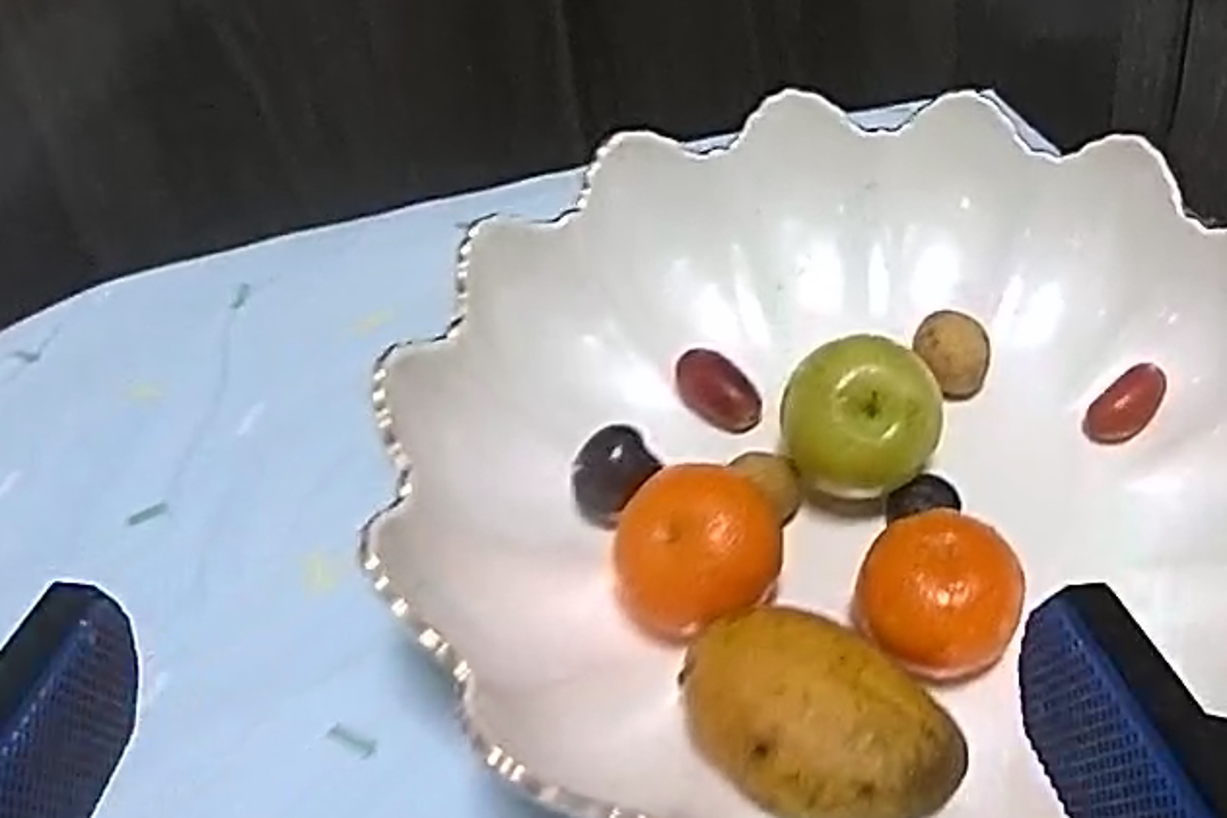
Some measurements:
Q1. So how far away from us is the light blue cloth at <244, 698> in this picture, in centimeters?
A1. About 32.9 centimeters.

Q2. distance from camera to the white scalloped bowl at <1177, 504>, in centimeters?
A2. About 32.8 centimeters.

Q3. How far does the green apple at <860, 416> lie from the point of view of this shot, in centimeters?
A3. About 32.9 centimeters.

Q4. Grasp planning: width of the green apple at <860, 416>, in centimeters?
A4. About 4.9 centimeters.

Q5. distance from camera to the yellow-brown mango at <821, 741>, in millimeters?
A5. About 259 millimeters.

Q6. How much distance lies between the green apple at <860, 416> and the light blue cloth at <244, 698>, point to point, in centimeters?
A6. About 19.9 centimeters.

